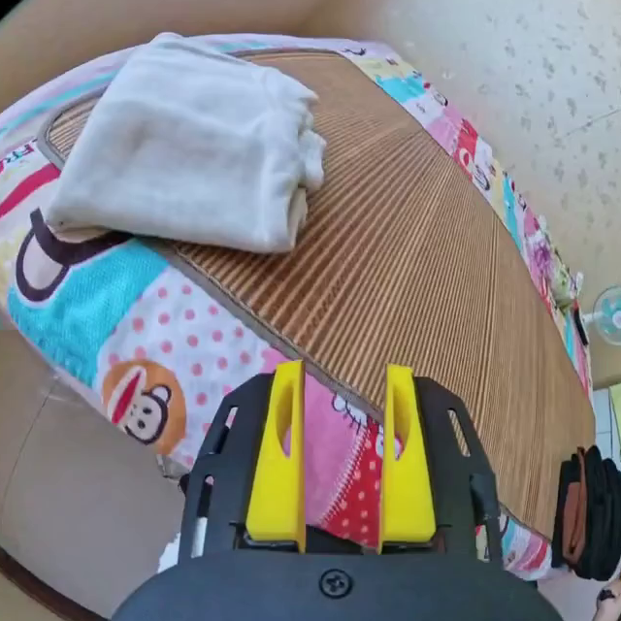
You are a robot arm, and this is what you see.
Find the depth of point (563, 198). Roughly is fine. Its depth is about 103 cm.
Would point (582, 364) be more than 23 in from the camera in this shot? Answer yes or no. yes
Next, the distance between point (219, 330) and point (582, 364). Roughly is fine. Close to 167 cm.
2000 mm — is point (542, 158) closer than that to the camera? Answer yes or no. yes
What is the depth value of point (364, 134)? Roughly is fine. 48 cm or so.
